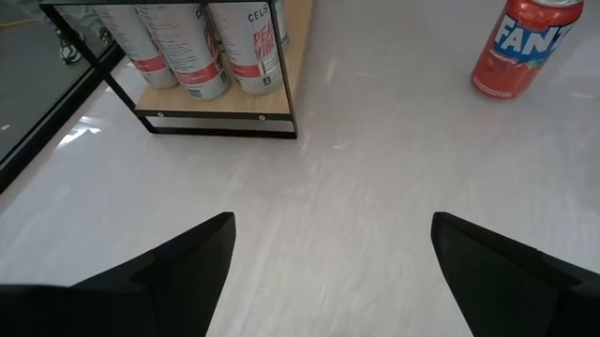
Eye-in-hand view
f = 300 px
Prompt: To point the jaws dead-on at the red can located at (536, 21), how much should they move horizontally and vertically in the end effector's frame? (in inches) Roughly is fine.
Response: Move 8 inches right and 4 inches up.

